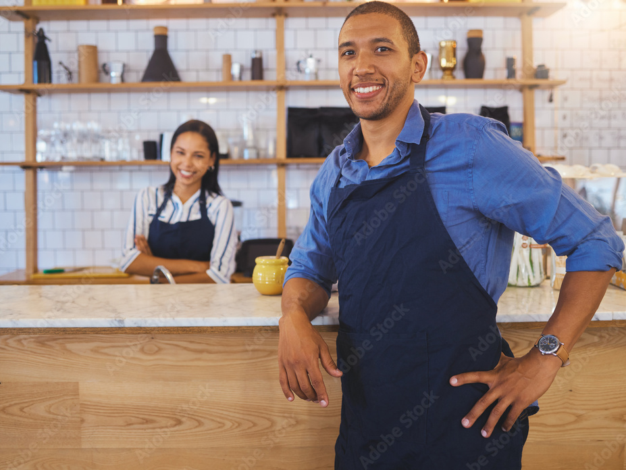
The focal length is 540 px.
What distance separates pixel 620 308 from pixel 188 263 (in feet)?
6.58

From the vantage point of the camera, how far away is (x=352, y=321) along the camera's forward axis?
1.26 m

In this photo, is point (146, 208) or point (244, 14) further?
point (244, 14)

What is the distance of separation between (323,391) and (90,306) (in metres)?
0.81

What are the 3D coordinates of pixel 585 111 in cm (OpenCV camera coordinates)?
(213, -97, 424)

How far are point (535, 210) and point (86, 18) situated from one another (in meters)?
4.03

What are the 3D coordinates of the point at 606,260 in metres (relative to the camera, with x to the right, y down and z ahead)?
(0.59, 0.05, 1.09)

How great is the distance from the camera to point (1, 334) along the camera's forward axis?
5.02 feet

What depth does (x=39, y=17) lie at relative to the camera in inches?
160

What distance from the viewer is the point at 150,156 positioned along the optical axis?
3.94 m

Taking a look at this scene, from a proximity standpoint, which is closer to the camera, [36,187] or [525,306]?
[525,306]

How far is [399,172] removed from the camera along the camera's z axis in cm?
122

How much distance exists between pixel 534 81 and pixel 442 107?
0.69 metres

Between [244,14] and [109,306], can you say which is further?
[244,14]

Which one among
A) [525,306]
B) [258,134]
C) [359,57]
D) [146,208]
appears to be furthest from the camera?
[258,134]

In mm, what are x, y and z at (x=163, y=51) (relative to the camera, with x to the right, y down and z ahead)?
(-1091, -1339, 3985)

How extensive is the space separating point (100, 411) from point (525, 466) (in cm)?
125

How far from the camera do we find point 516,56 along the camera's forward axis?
13.7 feet

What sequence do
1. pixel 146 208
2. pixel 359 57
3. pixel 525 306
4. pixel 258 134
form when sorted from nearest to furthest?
pixel 359 57
pixel 525 306
pixel 146 208
pixel 258 134

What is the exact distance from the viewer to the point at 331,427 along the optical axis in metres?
1.58

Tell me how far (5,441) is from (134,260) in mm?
1336

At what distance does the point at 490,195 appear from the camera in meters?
1.13

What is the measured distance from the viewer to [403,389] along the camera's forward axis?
119 centimetres
